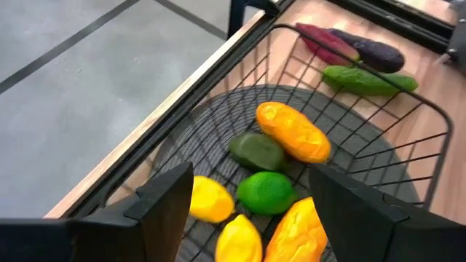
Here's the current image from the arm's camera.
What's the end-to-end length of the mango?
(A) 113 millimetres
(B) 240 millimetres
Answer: A
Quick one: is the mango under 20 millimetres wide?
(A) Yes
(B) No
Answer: B
